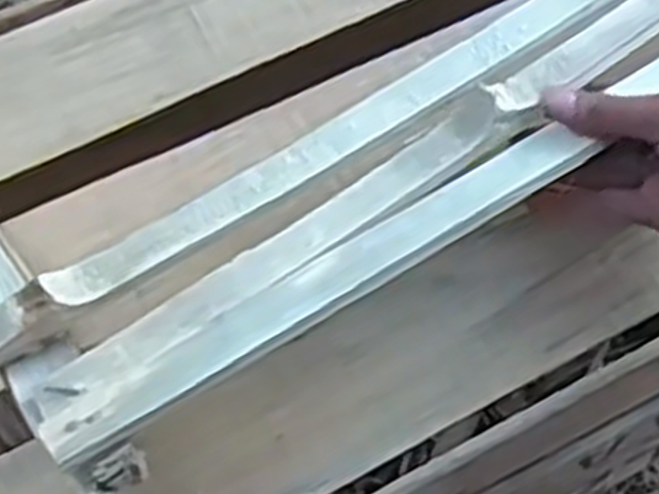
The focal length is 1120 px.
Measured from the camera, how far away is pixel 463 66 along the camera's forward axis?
0.576 metres

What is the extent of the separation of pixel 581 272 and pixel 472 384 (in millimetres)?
81

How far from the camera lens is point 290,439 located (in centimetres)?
55.5

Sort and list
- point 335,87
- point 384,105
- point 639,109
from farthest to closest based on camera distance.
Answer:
point 335,87 > point 384,105 > point 639,109

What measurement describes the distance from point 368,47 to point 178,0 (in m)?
0.119

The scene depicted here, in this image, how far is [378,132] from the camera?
560 mm

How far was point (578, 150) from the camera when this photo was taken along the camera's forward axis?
1.746ft

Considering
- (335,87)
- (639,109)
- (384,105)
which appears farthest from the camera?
(335,87)

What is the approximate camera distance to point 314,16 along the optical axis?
2.180ft

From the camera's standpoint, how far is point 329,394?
0.567 metres

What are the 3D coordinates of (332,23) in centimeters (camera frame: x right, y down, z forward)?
(0.2, -13.4, 66.2)

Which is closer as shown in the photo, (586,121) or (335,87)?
(586,121)

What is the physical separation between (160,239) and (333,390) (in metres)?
0.114

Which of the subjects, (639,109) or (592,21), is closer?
(639,109)

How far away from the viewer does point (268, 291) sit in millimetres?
520

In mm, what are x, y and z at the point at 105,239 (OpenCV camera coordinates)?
(-116, -5, 598)

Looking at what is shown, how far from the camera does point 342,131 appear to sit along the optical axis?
22.22 inches

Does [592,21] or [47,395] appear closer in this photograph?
[47,395]

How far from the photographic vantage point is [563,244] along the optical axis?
0.574 meters

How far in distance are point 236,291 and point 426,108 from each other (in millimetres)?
133

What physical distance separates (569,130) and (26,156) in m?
0.297

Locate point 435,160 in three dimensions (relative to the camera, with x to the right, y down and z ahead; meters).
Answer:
(0.053, -0.043, 0.546)

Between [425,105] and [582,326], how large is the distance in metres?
0.141
